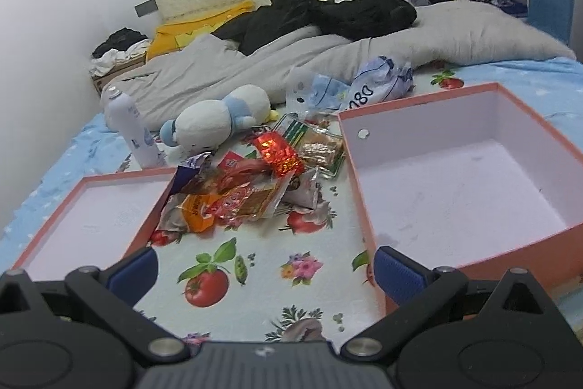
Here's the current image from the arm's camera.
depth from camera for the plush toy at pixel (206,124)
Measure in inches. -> 28.4
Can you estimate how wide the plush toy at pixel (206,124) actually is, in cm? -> 9.9
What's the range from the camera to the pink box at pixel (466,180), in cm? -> 48.9
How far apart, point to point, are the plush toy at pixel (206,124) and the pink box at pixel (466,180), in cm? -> 52.9
